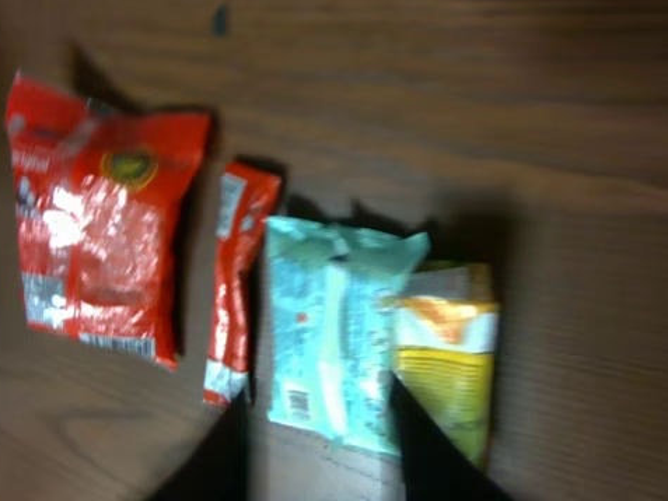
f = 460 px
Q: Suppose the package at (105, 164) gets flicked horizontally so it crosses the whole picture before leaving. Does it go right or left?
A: right
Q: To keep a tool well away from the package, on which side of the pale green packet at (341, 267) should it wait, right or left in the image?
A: right
